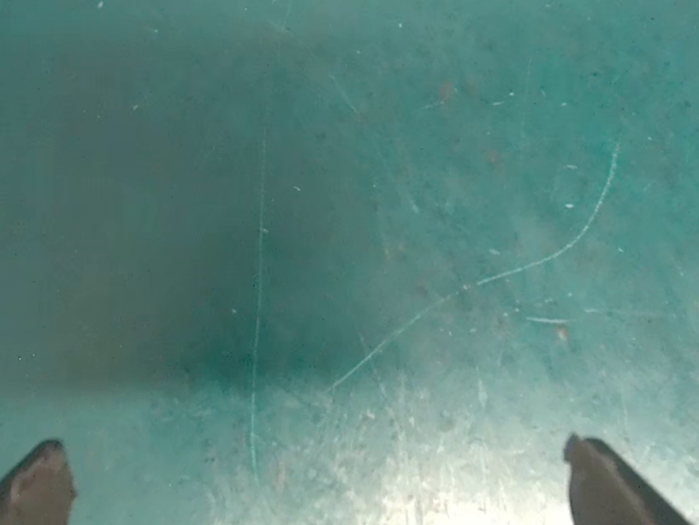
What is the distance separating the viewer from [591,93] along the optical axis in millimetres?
175

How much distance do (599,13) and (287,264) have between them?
121mm

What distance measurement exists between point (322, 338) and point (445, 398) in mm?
37

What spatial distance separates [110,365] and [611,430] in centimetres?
14.0

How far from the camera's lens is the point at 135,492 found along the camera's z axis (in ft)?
0.524

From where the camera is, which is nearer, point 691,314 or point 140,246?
point 140,246

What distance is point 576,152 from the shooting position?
0.174 meters

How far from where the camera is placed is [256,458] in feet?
0.536

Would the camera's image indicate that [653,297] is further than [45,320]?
Yes

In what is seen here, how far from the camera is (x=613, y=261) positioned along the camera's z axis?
176 millimetres

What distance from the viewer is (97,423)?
15.8 cm

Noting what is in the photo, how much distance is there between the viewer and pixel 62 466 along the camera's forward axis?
98mm

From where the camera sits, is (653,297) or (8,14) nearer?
(8,14)

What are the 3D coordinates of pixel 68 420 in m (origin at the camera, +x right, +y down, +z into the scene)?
(-0.075, 0.038, 0.157)

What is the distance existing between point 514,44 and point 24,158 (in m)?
0.147

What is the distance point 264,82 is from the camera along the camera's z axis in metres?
0.162

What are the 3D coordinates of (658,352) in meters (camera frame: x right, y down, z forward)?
(0.088, 0.022, 0.178)

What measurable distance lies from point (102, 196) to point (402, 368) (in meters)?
0.095

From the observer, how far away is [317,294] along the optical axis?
0.165m

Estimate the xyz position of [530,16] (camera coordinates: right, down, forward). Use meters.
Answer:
(0.056, -0.072, 0.172)
